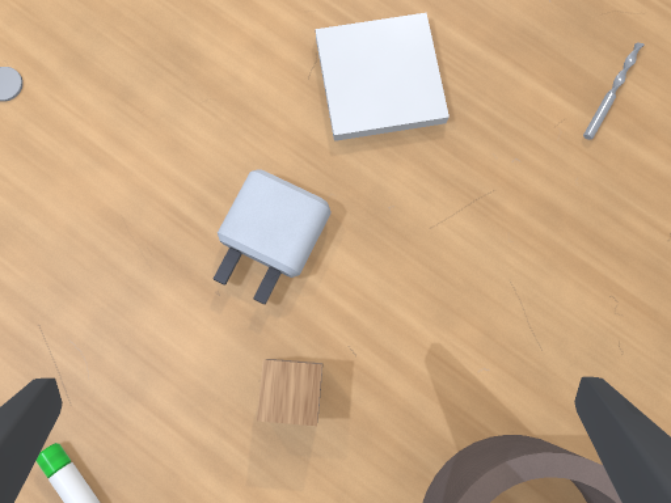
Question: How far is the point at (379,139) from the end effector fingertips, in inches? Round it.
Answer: 8 inches in a straight line.

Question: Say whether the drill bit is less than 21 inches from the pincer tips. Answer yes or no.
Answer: yes

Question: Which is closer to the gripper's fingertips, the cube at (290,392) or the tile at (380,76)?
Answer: The nearer one: the cube.

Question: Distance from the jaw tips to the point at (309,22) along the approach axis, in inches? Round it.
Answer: Estimated 10 inches.

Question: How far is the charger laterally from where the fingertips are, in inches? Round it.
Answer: 1 inch to the left or so.

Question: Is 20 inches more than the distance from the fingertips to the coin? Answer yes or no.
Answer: yes

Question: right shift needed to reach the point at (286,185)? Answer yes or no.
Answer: no

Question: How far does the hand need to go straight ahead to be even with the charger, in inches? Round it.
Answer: 6 inches along the approach axis.

